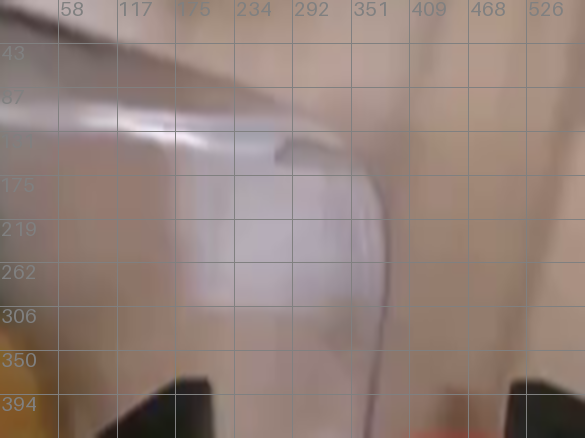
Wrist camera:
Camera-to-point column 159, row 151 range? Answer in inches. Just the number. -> 7.9
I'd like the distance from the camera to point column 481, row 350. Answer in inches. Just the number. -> 6.2
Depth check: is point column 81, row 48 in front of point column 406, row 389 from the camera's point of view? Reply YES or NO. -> NO.
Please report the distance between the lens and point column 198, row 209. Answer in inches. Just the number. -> 7.7
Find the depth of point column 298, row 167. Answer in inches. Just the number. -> 7.1
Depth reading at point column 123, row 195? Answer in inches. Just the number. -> 8.2
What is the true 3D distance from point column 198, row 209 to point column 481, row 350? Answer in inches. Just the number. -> 2.7
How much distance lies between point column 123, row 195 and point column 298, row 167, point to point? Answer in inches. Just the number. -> 1.9
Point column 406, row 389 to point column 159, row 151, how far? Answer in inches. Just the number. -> 3.1
